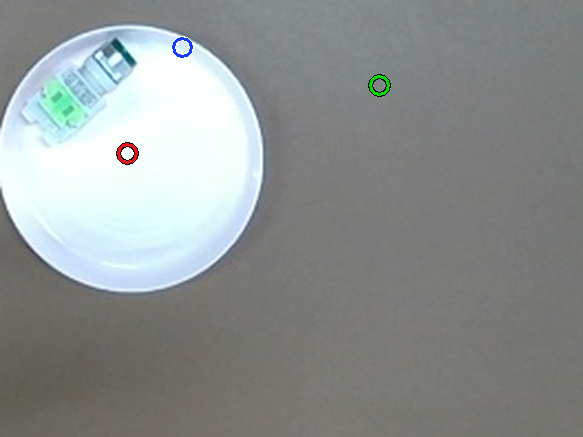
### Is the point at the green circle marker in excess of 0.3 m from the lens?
yes

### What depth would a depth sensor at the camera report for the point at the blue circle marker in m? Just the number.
0.586

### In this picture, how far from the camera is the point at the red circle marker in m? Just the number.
0.600

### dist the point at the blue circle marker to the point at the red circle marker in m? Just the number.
0.083

